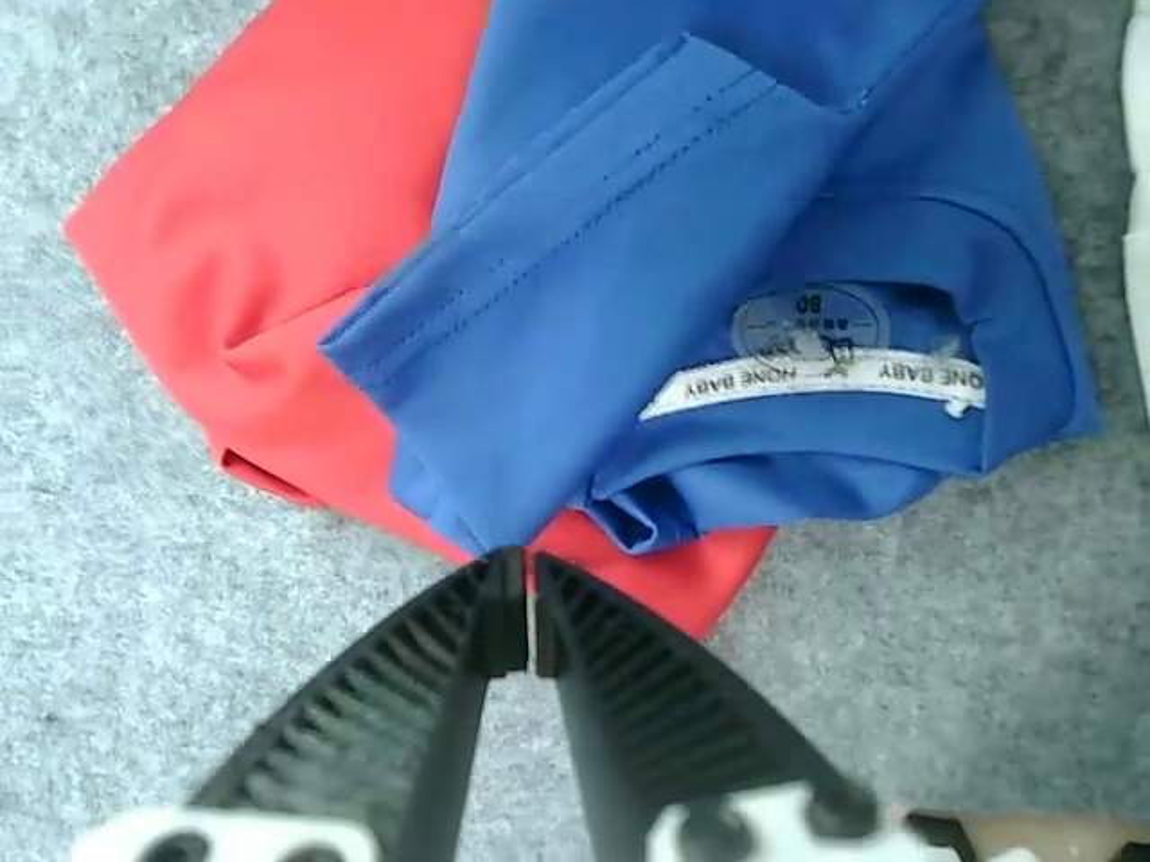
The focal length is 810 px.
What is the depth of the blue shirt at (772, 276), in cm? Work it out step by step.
True size ≈ 15.5 cm
Edges: (383, 276), (1068, 276)
Size in pixels = 1068 − 383 = 685 px
Distance = focal length × true size ÷ size in pixels = 810 × 15.5 ÷ 685 = 18.3 cm
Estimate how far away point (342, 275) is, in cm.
19.8
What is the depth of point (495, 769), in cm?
25.0
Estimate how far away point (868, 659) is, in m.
0.22
